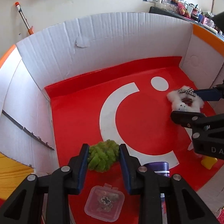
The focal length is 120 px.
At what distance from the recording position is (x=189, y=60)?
0.584ft

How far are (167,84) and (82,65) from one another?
14.0cm

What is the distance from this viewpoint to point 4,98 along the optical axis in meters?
0.060

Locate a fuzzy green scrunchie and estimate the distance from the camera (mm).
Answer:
(102, 157), 99 mm

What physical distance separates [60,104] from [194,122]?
0.574ft

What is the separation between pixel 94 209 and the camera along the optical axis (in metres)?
0.080

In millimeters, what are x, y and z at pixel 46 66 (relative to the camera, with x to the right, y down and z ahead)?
(-82, -60, 125)

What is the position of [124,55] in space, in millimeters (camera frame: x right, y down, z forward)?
(19, -84, 159)

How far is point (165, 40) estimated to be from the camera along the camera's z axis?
152mm

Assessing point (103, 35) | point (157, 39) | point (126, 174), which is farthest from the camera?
point (157, 39)

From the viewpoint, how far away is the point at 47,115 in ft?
0.461

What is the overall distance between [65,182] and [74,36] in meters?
0.147

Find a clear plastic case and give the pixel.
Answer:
[104, 203]

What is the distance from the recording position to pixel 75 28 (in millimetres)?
106

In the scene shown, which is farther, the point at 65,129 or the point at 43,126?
the point at 65,129

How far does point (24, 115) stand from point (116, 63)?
14.1 centimetres

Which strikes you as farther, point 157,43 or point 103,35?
point 157,43

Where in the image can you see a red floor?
[142,118]

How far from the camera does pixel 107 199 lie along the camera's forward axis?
0.086 meters

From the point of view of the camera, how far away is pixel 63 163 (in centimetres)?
11.8
